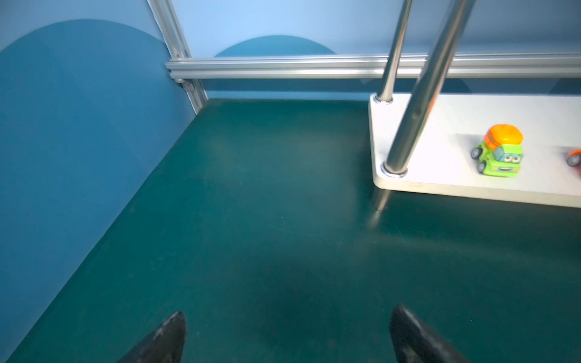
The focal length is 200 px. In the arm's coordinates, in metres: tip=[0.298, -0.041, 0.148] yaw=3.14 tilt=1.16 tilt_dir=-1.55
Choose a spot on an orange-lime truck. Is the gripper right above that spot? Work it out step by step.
Orange-lime truck: pixel (499, 155)
Where the gripper would land: (292, 353)
Gap right in the image ≈ 0.224 m
Gap up in the image ≈ 0.147 m
Image right, in the arm's axes = (cos(yaw), sin(yaw)) = (cos(3.14), sin(3.14)) = (-1.000, 0.002)
Image up, in the arm's axes = (-sin(yaw), cos(yaw)) = (-0.002, -1.000)
Move = gap right * image right + gap up * image up = 0.224 * (-1.000, 0.002) + 0.147 * (-0.002, -1.000) = (-0.224, -0.147) m
Goal = tip + move = (0.298, -0.041) + (-0.224, -0.147) = (0.074, -0.188) m
Length of the move = sqrt((-0.224)^2 + (-0.147)^2) = 0.268 m
Lined up (within 0.02 m)? 0.268 >= 0.02, so no
